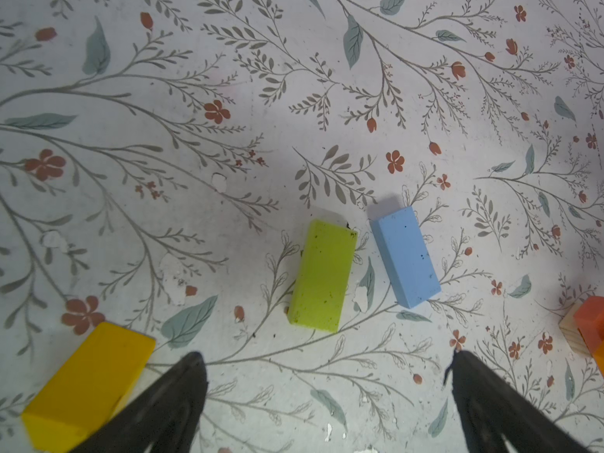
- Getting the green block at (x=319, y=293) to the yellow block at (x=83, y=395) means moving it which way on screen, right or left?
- Left
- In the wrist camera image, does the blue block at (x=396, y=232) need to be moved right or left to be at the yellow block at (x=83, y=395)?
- Left
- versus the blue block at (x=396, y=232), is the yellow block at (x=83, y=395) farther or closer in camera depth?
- Closer
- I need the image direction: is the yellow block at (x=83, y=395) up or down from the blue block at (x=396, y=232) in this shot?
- Down
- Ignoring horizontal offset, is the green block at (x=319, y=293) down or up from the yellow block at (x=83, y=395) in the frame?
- Up
